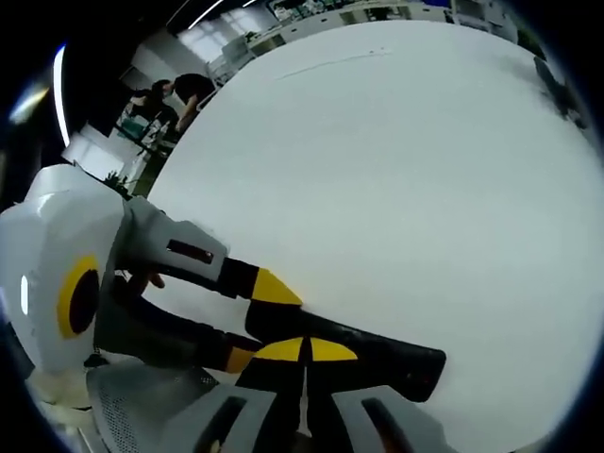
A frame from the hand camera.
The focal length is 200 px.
| point (398,184) depth (from camera) | 149 millimeters |
| range to point (285,213) | 193 millimeters |
| point (447,312) camera depth | 102 millimeters |
| point (244,351) range from camera | 117 millimeters |
| distance between point (447,312) and point (190,143) | 653 millimeters |
| measured depth of point (207,198) | 280 millimeters |
| point-to-point distance point (165,231)–point (244,351) | 92 millimeters |
